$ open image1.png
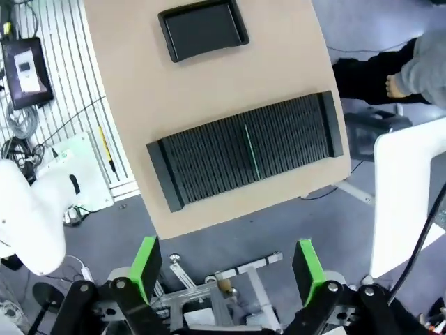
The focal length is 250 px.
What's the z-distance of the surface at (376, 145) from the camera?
27.8 inches.
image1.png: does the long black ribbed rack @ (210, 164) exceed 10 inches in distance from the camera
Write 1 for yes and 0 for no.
1
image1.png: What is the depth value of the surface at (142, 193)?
24.4 inches.
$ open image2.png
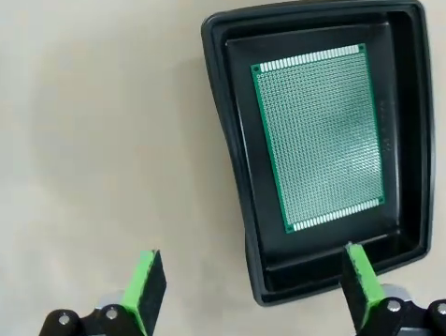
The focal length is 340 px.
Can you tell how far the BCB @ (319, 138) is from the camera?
8.7 inches.
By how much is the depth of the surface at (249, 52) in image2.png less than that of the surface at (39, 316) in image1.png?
44.8 inches.
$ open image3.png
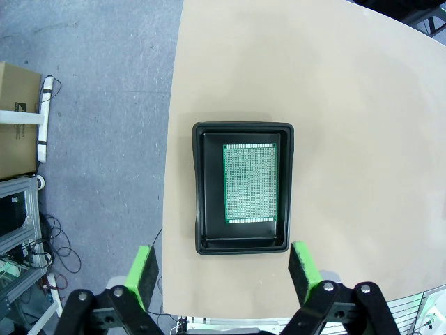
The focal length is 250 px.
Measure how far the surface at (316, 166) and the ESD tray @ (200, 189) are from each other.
7.2 inches.
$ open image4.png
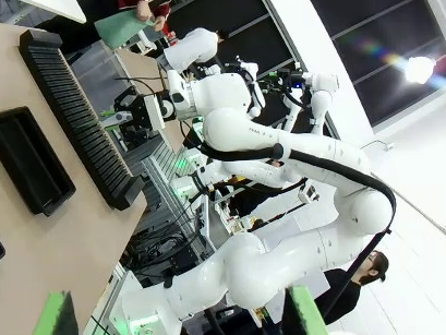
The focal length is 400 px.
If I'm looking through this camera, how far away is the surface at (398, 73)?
189.8 inches.
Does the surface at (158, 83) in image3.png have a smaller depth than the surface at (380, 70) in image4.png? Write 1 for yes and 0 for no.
1
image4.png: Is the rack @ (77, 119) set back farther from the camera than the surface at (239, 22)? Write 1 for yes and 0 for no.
0
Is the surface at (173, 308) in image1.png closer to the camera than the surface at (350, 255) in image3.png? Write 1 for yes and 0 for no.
0
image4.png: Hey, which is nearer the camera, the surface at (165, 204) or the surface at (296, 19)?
The surface at (165, 204).
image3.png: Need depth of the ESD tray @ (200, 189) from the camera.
13.4 inches.
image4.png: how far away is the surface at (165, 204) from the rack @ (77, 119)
46.2 inches.
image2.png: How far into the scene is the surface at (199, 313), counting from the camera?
10.1 inches.
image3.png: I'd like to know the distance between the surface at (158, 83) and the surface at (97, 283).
48.3 inches.
